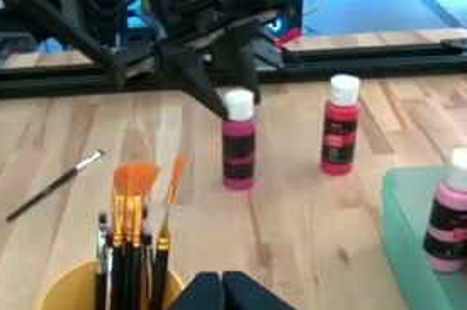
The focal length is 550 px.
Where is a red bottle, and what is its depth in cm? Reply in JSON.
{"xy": [342, 107], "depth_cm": 53.1}
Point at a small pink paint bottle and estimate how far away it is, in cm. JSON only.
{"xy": [240, 126], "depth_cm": 52.8}
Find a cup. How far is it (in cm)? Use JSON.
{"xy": [67, 305], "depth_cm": 32.2}
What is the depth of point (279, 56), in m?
0.776
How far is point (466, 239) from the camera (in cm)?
42.2
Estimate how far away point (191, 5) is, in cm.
49.8
